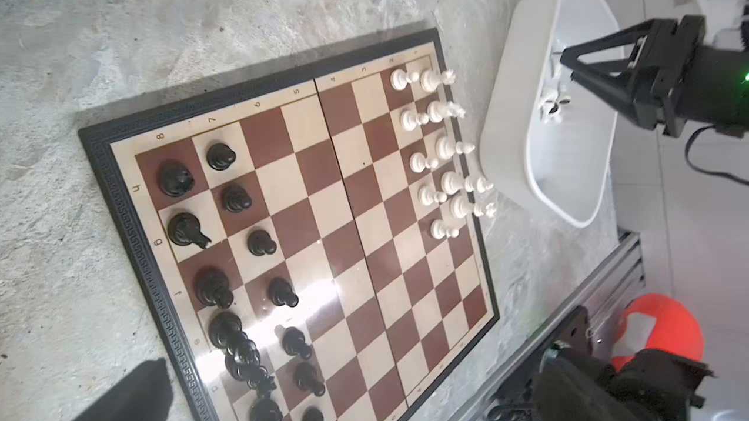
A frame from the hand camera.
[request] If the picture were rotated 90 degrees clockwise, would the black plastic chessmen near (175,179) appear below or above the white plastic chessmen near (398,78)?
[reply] above
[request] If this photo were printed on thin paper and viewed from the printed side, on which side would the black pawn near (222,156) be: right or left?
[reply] left
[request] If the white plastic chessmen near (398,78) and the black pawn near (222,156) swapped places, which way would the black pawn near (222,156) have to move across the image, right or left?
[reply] right
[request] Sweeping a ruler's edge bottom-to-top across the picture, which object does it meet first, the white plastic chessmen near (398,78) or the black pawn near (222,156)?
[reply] the black pawn
